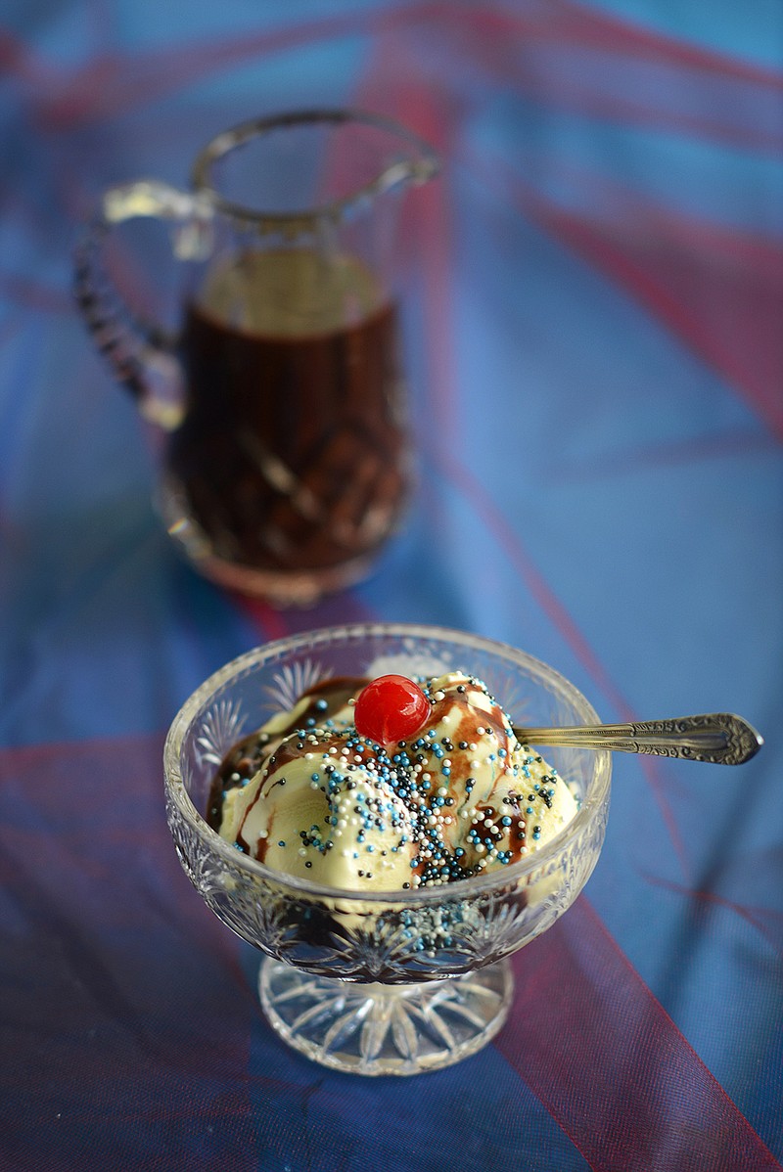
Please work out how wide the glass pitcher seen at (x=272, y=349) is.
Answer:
roughly 9.2 centimetres
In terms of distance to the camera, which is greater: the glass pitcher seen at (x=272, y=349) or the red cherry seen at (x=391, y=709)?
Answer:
the glass pitcher
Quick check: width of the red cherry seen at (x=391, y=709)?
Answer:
roughly 1.8 centimetres
